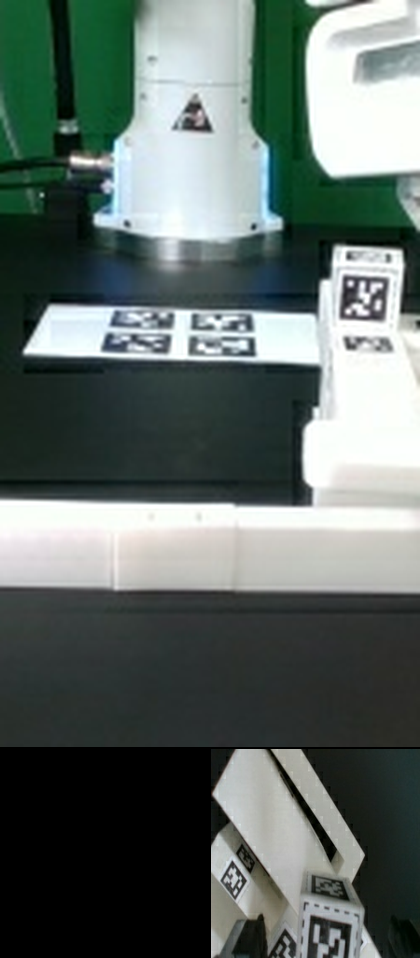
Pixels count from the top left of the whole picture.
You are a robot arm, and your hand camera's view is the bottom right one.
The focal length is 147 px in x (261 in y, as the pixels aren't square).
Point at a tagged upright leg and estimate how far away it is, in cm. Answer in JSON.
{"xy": [330, 917], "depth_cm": 6.5}
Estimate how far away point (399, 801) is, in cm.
21.4
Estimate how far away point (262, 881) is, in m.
0.180
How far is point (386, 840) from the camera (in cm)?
22.0
